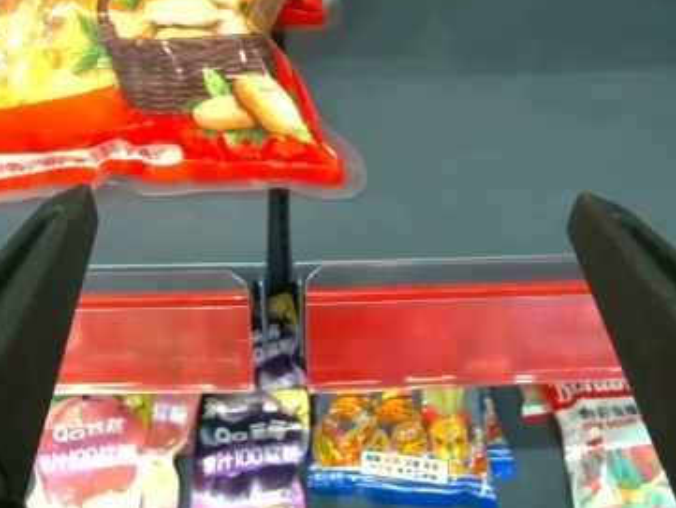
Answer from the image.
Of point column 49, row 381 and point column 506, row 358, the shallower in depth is point column 49, row 381.
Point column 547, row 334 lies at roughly 29.6 centimeters from the camera.
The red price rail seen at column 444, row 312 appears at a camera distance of 28.6 centimeters.
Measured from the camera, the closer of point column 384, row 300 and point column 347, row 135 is point column 384, row 300.
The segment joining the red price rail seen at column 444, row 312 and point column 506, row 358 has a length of 4.4 centimeters.
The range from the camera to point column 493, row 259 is 28.1 centimeters.
